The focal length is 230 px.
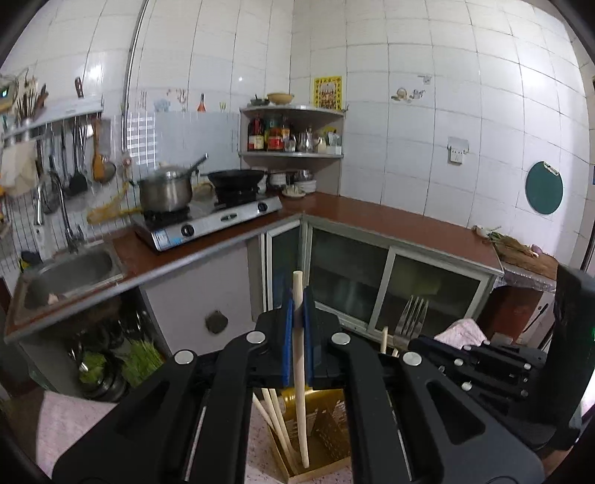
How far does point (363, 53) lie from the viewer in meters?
1.23

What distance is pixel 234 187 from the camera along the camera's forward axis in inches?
43.35

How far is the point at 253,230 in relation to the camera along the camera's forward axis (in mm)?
1007

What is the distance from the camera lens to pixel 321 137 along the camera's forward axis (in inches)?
59.24

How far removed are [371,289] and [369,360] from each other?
47.20 inches

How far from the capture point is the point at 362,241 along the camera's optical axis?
44.48 inches

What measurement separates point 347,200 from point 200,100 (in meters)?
1.20

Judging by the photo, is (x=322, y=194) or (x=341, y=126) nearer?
(x=341, y=126)

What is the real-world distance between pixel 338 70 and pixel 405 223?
4.071ft

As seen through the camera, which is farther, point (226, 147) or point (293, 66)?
point (293, 66)

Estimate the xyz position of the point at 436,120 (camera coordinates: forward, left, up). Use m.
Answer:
(1.130, -0.894, 0.754)

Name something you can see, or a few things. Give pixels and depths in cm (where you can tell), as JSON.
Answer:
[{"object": "pale wooden chopstick", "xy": [300, 391]}, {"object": "counter", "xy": [372, 220], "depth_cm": 121.5}, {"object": "fork", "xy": [411, 317]}, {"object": "yellow-brown utensil box", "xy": [327, 428], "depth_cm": 21.9}]

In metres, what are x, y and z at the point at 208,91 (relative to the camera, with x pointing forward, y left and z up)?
(1.138, 0.552, 0.912)

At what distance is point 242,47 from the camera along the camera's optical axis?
46.35 inches

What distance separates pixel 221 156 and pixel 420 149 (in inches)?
51.61

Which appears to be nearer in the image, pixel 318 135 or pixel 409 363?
pixel 409 363

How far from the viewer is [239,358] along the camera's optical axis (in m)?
0.07

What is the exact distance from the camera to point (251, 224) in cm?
105.6
